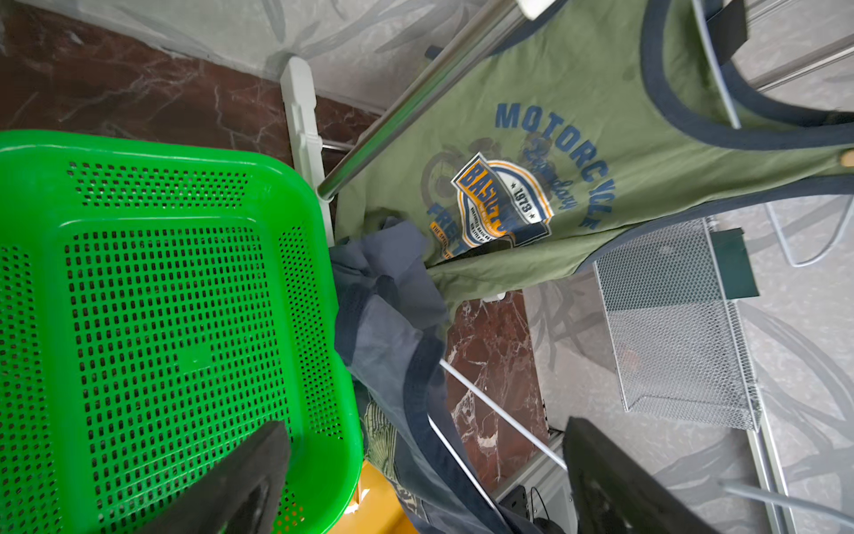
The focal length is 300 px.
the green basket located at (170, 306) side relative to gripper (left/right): Left
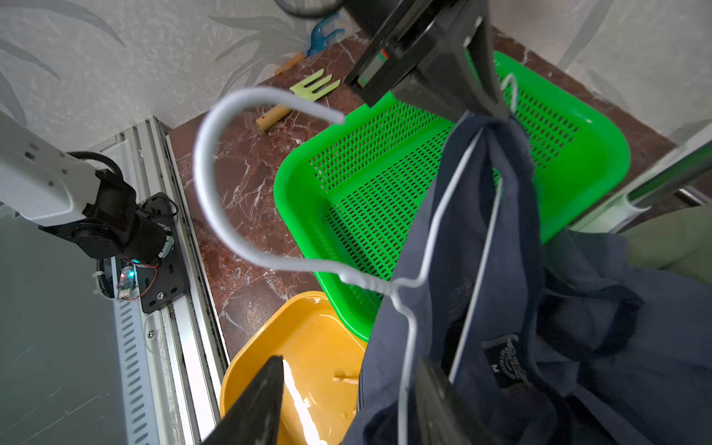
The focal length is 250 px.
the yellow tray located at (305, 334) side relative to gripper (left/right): Left
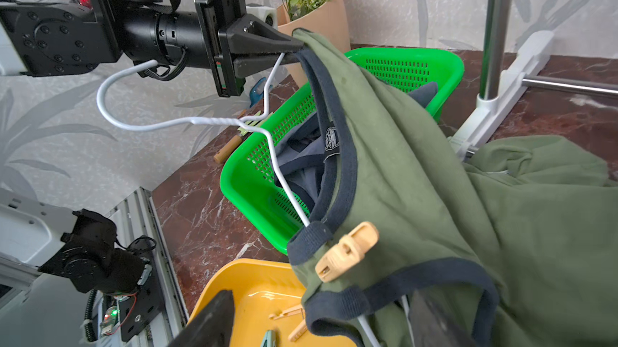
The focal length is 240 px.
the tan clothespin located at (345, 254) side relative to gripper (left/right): Right
